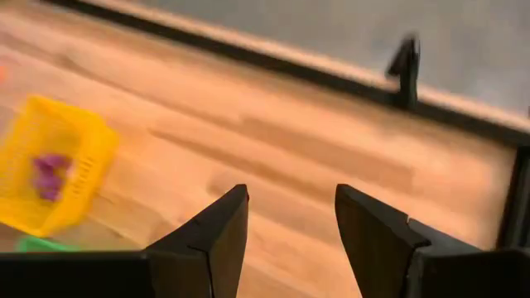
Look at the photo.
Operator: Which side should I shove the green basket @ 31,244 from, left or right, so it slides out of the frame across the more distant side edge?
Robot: Left.
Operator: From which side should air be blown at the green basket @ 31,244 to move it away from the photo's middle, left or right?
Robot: Right.
